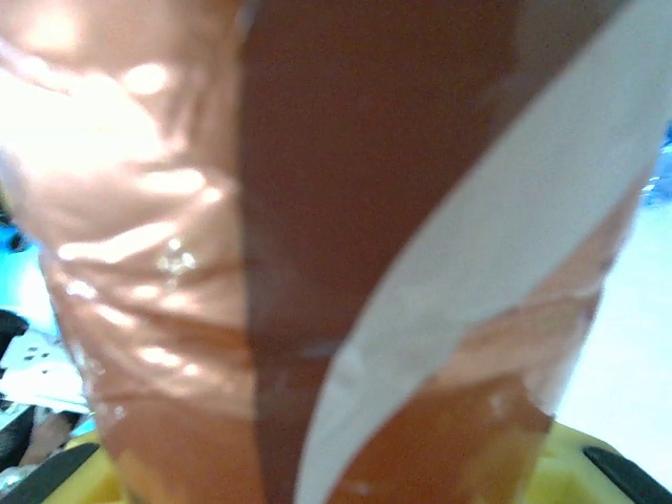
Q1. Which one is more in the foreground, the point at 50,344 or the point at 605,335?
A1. the point at 605,335

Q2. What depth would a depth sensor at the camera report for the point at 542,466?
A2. 2.3 inches

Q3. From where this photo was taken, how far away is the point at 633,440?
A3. 11.0 inches

